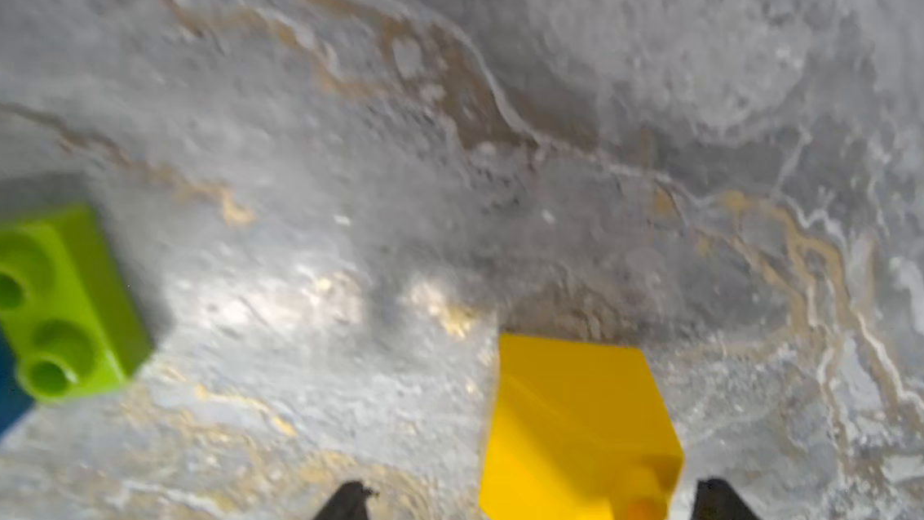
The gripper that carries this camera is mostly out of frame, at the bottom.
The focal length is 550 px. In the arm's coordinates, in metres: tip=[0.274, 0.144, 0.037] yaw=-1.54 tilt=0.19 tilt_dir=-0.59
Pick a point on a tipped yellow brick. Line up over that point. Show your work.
Tipped yellow brick: pixel (575, 445)
Going straight down, the gripper lands at: (542, 515)
Offset right in the image ≈ 0.005 m
Offset up in the image ≈ 0.013 m
Image right, in the arm's axes = (cos(yaw), sin(yaw)) = (cos(-1.54), sin(-1.54)) = (0.031, -1.000)
Image up, in the arm's axes = (-sin(yaw), cos(yaw)) = (1.000, 0.031)
Move = offset right × image right + offset up × image up = 0.005 × (0.031, -1.000) + 0.013 × (1.000, 0.031) = (0.013, -0.005) m
Goal = tip + move = (0.274, 0.144) + (0.013, -0.005) = (0.287, 0.139) m
Length of the move = √(0.013² + (-0.005)²) = 0.014 m
Lined up already (within 0.02 m)? 0.014 < 0.02, so yes
